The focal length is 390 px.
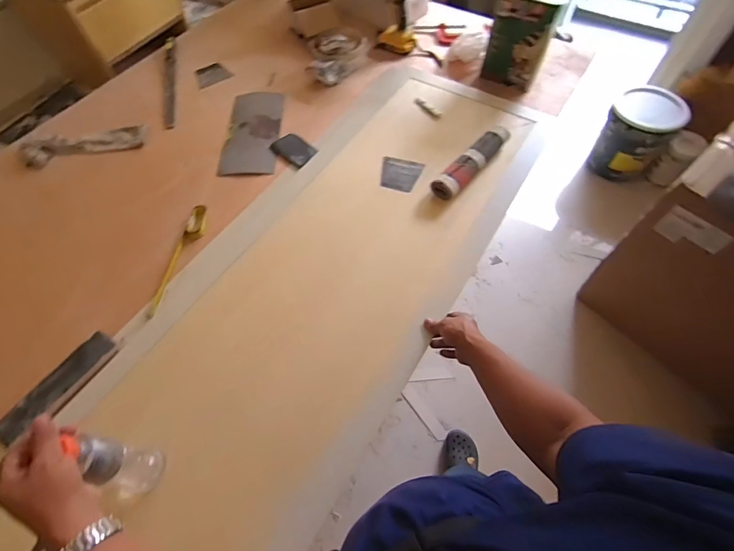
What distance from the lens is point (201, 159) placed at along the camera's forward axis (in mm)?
1005

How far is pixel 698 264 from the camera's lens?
1.146 metres

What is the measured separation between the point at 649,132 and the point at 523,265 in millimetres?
762

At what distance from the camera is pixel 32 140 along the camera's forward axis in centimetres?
101.6

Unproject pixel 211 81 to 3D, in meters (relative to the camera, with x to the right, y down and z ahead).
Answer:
(-0.459, -0.570, 1.139)

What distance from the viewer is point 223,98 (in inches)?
43.32

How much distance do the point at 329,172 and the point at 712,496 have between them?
2.750 feet

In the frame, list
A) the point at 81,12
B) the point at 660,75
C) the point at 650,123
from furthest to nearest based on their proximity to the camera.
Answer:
the point at 660,75 → the point at 650,123 → the point at 81,12

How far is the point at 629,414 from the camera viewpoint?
161.7 centimetres

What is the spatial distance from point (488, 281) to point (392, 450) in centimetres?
79.0

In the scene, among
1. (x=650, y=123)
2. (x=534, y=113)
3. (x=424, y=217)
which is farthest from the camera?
(x=650, y=123)

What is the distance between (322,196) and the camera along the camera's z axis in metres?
0.869

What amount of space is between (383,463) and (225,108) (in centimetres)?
122.5

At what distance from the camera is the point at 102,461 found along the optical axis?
0.479 meters

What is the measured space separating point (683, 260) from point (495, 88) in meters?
0.774

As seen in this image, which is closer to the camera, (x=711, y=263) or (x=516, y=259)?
(x=711, y=263)

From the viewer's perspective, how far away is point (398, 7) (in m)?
1.106

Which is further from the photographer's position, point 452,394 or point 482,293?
point 482,293

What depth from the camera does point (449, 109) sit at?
1.027 meters

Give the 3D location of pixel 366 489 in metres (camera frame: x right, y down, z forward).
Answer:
(-0.001, 0.720, 1.300)

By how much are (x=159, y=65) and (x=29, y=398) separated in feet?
3.272

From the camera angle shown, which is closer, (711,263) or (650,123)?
(711,263)

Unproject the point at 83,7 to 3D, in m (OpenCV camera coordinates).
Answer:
(-0.987, -0.932, 1.345)
